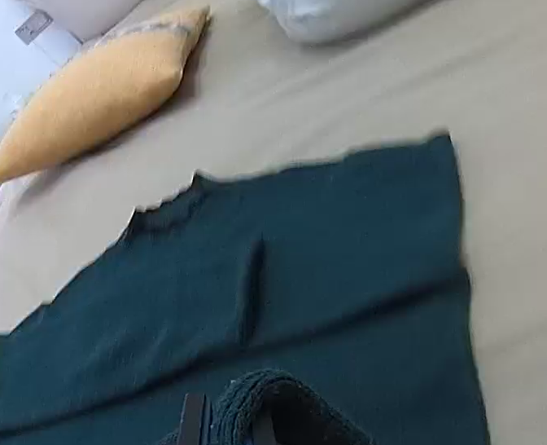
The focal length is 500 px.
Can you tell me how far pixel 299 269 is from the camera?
0.396 m

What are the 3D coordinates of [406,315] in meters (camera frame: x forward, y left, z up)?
(0.316, -0.088, -0.059)

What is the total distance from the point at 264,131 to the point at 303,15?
14.7cm

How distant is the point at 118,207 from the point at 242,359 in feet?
1.194

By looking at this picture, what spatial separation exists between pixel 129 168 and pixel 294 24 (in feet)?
1.069

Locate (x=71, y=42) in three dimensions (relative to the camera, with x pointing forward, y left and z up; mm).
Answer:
(2287, 992, 936)

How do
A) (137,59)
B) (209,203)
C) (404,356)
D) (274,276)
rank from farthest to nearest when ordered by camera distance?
(137,59) → (209,203) → (274,276) → (404,356)

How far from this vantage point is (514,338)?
0.866 feet

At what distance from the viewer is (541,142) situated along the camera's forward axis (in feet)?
1.135

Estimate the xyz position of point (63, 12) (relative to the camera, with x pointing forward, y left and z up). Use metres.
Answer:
(2.081, 0.953, 1.019)

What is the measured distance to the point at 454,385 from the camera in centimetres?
26.6

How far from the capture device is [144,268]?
1.684ft

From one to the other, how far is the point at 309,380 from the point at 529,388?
5.70 inches

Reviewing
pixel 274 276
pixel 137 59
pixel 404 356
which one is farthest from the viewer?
pixel 137 59

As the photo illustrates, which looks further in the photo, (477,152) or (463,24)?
(463,24)

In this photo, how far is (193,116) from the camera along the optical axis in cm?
71.9

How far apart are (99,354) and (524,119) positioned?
43.7cm

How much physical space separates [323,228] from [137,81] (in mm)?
541

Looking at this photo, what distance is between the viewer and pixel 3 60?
2286mm

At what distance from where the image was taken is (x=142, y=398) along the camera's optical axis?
1.272 feet

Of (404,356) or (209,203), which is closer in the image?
(404,356)

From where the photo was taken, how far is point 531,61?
1.335 feet

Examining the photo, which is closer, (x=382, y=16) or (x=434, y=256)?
(x=434, y=256)
